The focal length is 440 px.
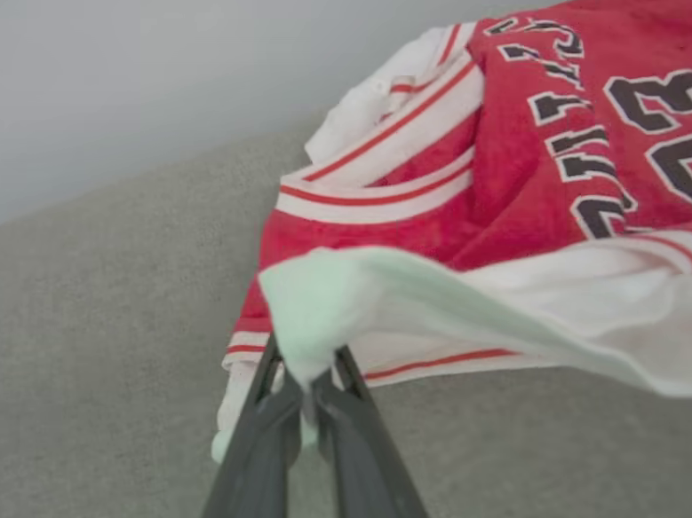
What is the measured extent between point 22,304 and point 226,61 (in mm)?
226

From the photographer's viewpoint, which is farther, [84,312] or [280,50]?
[280,50]

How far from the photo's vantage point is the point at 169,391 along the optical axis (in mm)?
217

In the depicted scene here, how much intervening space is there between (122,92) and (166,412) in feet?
0.849

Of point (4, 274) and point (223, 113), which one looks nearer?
point (4, 274)

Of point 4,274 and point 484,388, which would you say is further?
point 4,274

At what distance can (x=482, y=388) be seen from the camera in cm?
20.1

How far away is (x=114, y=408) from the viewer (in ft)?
0.713

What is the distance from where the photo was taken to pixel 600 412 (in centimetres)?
19.2

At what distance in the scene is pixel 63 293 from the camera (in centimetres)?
25.8

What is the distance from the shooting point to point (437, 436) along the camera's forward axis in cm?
19.3

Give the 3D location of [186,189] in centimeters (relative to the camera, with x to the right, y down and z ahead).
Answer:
(-10.6, -4.7, 28.8)

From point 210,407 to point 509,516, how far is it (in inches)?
5.46

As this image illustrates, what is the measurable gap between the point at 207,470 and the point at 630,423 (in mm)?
184

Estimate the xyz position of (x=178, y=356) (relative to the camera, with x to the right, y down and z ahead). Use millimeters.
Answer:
(-88, 51, 226)

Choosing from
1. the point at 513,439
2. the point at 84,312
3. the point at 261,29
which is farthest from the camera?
the point at 261,29

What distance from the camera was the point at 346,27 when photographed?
0.333m

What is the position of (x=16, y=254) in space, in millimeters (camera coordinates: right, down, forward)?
(-225, -4, 281)

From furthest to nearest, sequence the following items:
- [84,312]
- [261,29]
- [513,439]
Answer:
[261,29], [84,312], [513,439]

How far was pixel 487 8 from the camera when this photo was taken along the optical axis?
0.350 m

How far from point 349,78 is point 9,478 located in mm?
359

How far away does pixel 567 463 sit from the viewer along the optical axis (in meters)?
0.184

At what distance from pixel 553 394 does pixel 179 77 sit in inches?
12.96
